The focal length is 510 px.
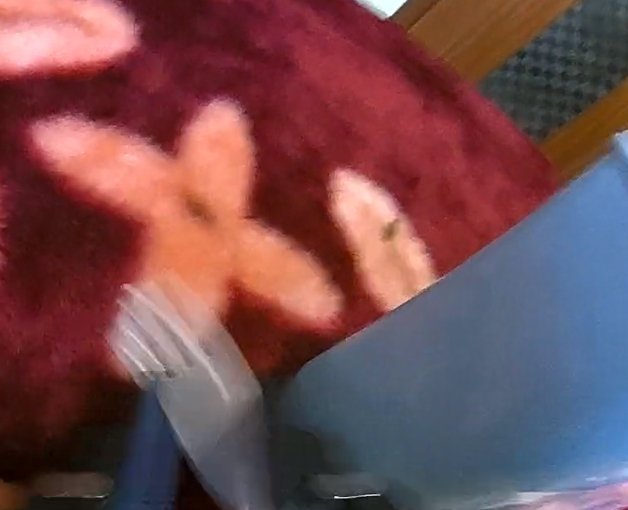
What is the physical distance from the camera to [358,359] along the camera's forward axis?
124 mm

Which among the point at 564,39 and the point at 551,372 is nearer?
the point at 551,372

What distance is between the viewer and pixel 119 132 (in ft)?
0.45

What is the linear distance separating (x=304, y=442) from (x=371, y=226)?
0.362ft

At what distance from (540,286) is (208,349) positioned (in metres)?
0.08

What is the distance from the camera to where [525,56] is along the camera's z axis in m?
1.22

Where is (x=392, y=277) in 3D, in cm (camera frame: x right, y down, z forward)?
(3.0, 0.9, 19.4)

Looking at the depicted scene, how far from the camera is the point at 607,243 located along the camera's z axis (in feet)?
0.27

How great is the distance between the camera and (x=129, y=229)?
12.5 centimetres

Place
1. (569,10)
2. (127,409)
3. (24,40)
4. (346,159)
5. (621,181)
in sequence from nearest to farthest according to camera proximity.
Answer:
(621,181), (127,409), (24,40), (346,159), (569,10)

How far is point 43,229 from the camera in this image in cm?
10.9

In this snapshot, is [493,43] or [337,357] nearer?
[337,357]

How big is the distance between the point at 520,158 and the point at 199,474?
38.6 centimetres

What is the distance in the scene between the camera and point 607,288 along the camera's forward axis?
81 millimetres

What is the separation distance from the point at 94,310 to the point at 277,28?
174 mm

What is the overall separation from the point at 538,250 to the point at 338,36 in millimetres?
214

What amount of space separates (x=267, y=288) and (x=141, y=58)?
88 millimetres

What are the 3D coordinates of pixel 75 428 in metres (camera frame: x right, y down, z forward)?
(-0.050, 0.038, 0.096)

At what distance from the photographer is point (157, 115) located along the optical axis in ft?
0.49

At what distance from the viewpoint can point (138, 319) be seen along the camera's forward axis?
4.59 inches

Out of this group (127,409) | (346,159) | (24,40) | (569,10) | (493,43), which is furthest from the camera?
(493,43)

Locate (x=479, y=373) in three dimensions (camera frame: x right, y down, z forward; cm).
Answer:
(3.4, 2.4, 9.8)

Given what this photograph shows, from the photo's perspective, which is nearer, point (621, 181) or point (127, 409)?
point (621, 181)
